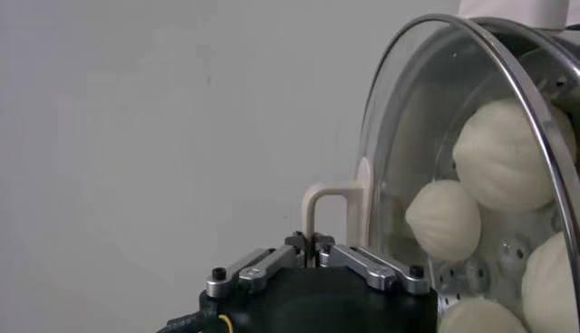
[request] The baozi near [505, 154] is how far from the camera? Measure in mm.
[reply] Roughly 181 millimetres from the viewpoint.
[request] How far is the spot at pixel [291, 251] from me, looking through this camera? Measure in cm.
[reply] Its depth is about 21.0 centimetres.
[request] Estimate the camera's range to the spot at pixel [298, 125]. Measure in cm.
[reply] It's about 50.3 centimetres away.
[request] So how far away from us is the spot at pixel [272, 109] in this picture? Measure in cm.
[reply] Close to 49.9 centimetres.
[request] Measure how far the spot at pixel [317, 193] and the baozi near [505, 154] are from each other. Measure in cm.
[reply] About 12.5 centimetres apart.
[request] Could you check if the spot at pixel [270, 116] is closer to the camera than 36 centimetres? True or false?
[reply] false
